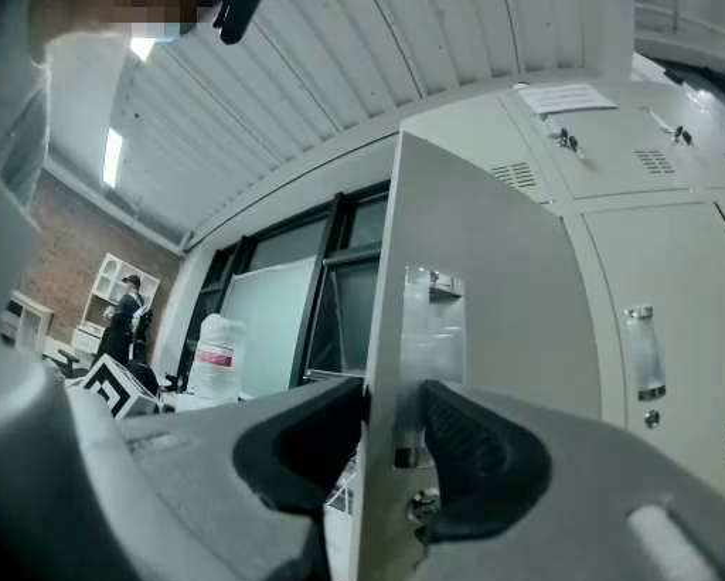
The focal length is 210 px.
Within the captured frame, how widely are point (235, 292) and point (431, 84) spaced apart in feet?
9.279

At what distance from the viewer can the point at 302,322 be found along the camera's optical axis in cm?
143.5

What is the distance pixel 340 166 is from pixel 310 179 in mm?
336

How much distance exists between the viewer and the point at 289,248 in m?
2.228

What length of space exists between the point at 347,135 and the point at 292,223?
1125 millimetres

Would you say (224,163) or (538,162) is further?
(224,163)

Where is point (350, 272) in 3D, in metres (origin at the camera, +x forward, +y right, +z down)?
(1.548, -0.089, -0.127)

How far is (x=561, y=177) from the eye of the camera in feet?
0.750

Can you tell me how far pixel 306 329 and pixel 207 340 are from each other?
0.591 metres

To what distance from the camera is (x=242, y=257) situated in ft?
9.067

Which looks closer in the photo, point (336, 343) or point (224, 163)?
point (336, 343)

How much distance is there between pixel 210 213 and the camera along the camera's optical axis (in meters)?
2.890

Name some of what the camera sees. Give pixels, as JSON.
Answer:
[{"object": "latch plate", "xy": [432, 329]}]

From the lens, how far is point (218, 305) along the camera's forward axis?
2457 millimetres

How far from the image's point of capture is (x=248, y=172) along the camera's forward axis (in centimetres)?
209.9

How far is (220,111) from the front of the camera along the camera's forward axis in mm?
1392

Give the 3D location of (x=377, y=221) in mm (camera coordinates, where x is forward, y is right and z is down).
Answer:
(1702, 115, -566)

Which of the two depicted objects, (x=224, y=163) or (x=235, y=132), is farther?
(x=224, y=163)
